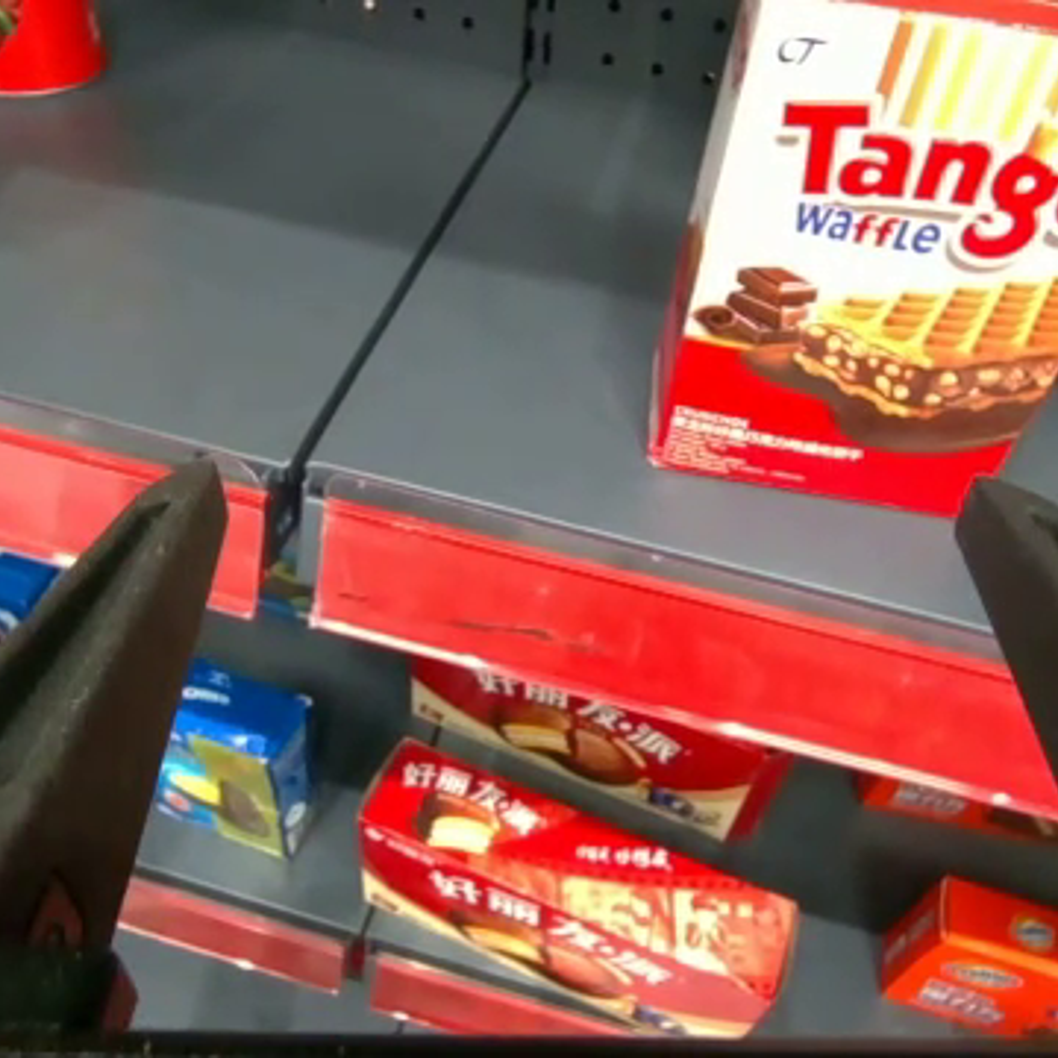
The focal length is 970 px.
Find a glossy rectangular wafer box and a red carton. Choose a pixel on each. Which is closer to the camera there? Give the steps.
Glossy rectangular wafer box: at (609, 915), depth ≈ 50.8 cm
Red carton: at (700, 777), depth ≈ 61.3 cm
Compare the depths: 50.8 < 61.3
Closer: glossy rectangular wafer box
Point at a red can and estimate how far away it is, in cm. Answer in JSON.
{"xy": [22, 45], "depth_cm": 42.1}
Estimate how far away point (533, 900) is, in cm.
51.7
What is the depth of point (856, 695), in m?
0.27
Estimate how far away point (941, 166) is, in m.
0.22
